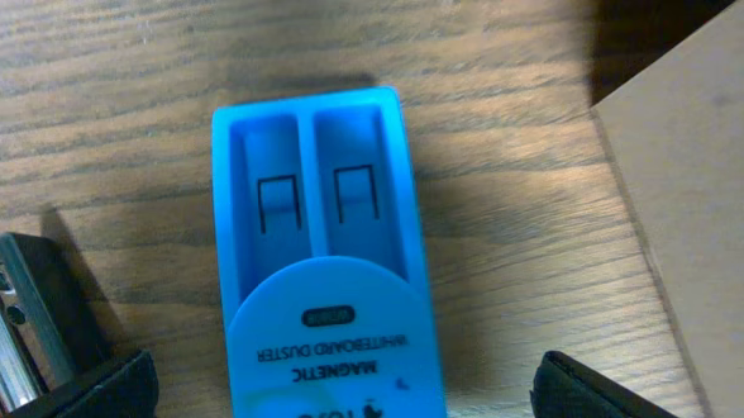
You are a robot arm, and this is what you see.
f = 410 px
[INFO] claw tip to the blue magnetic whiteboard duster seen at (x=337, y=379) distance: 0.003 m.
